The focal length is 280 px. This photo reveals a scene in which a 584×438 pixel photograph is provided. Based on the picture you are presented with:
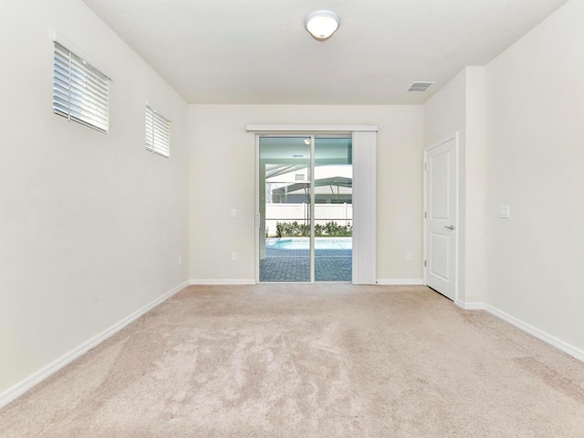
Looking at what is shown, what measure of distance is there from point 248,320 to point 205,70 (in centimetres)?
277

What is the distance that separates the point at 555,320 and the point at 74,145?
4.00m

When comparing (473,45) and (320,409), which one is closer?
(320,409)

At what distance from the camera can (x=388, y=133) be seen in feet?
13.7

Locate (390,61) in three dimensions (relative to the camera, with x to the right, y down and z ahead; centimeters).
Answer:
(104, -166, 291)

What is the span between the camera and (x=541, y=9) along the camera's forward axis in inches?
85.0

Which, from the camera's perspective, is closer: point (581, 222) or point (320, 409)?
point (320, 409)

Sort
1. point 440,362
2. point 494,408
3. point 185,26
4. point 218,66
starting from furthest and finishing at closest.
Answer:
point 218,66 → point 185,26 → point 440,362 → point 494,408

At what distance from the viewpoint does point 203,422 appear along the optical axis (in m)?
1.45

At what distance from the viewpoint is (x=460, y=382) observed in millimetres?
1744

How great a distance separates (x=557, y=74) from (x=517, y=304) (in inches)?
79.9

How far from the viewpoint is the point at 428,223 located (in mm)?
3963

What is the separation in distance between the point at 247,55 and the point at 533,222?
3.13m

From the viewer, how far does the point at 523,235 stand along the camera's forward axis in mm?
2528

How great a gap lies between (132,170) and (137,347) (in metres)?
1.63

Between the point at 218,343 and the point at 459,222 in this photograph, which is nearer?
the point at 218,343

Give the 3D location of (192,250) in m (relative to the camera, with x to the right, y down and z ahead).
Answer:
(-1.49, 0.47, 4.25)

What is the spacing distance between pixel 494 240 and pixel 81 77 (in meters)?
4.05

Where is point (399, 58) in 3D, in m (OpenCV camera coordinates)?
(1.12, -1.67, 2.85)

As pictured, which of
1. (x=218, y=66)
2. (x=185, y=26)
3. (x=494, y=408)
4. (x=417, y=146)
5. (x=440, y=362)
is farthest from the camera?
(x=417, y=146)

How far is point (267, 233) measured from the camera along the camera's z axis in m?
4.59

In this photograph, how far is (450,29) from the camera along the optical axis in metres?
2.39

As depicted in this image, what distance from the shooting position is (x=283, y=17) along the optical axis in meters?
2.29
